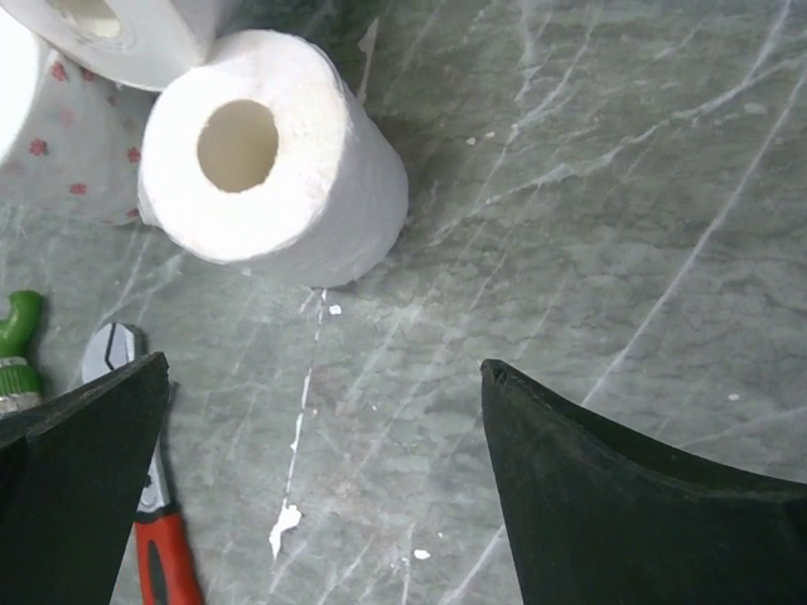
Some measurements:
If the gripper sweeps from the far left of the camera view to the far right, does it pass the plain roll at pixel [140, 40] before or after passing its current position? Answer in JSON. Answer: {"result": "before"}
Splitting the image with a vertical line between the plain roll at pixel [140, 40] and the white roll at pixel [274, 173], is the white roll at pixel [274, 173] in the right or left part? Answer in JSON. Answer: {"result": "right"}
